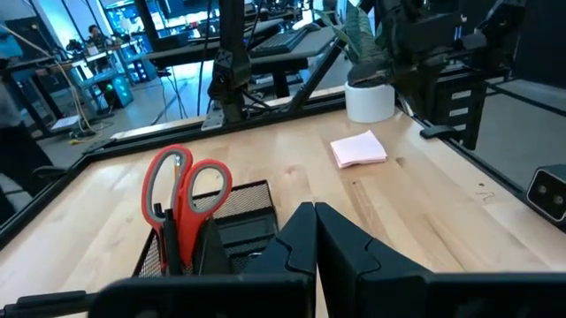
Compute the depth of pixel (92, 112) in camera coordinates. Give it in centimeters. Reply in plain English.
From the viewpoint of this photo, pixel (92, 112) is 392.0 cm away.
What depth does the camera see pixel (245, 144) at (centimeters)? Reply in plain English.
From the viewpoint of this photo, pixel (245, 144) is 60.3 cm away.
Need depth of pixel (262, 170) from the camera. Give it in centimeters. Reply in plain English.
From the lens, pixel (262, 170) is about 49.7 cm away.
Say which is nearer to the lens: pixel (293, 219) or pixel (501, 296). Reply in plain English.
Out of pixel (293, 219) and pixel (501, 296), closest to the camera is pixel (501, 296).
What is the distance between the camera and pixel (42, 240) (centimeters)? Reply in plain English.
Relative to the camera, pixel (42, 240) sits at a depth of 44.0 cm.
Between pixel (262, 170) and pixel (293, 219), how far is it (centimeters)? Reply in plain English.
Pixel (293, 219) and pixel (262, 170) sit about 41.0 cm from each other.
